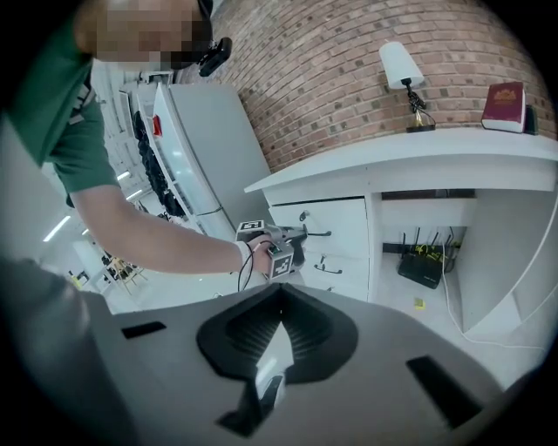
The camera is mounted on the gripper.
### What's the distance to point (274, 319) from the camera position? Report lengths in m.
0.09 m

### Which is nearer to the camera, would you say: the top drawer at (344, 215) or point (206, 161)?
The top drawer at (344, 215)

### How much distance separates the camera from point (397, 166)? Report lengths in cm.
19 cm

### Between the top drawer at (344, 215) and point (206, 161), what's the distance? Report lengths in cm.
72 cm

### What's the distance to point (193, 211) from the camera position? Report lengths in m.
0.99 m

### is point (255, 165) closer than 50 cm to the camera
No

